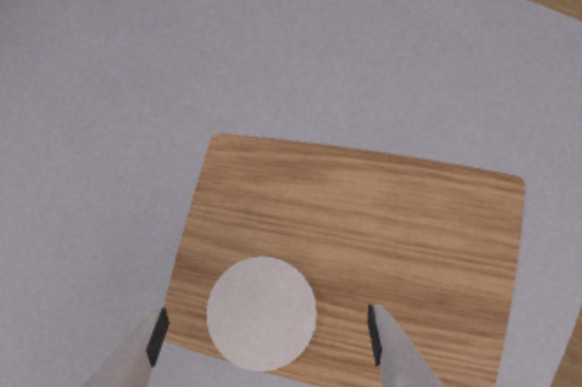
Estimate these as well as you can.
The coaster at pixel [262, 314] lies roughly 0.205 meters from the fingertips.
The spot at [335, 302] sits 0.199 meters from the gripper's fingertips.
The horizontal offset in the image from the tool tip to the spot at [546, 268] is 0.218 meters to the right.
